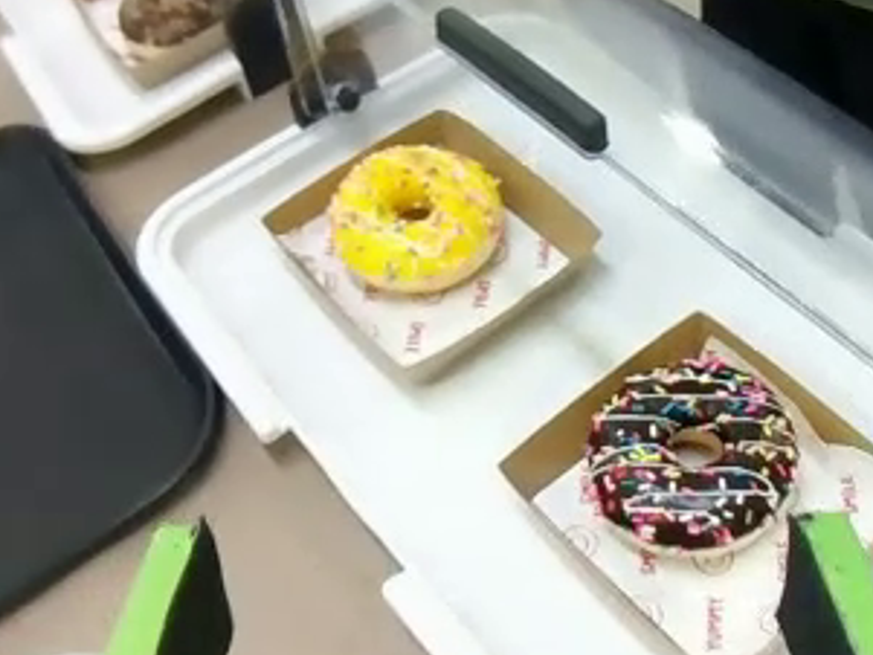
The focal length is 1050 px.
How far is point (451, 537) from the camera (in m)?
0.459
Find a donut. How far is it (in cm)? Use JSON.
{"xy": [706, 407], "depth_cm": 45.7}
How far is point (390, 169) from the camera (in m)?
0.570
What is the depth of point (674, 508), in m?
0.433
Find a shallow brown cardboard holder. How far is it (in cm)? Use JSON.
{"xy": [526, 189], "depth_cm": 57.2}
